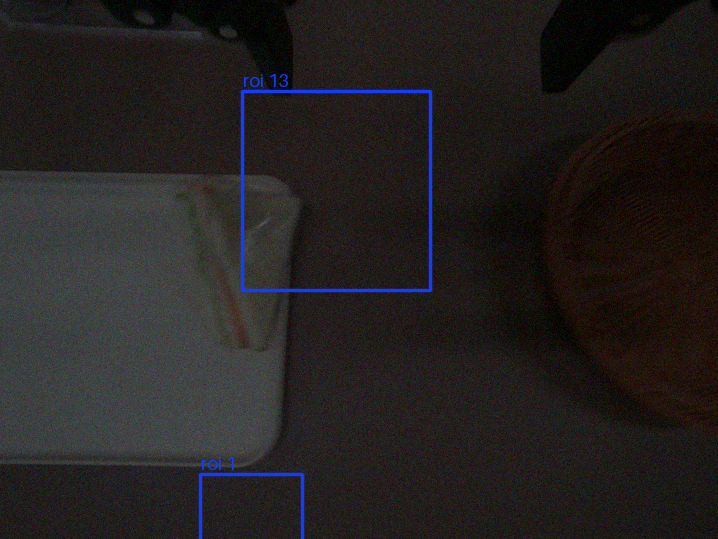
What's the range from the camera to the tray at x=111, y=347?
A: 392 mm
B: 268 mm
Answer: A
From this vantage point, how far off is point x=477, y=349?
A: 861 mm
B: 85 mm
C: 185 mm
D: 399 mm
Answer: D
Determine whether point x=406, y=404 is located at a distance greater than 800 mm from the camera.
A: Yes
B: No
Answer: B
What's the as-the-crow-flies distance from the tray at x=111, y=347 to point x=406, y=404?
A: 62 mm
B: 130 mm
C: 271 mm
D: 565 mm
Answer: C
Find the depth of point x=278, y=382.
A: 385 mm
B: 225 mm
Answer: A
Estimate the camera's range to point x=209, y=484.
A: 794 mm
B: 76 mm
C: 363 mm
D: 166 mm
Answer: C
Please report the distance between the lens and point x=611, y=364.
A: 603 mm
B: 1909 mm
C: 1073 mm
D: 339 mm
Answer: D
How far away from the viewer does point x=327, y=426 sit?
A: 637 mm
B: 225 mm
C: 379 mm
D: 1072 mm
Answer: C
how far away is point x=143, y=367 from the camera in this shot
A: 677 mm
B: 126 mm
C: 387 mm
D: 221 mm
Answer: C
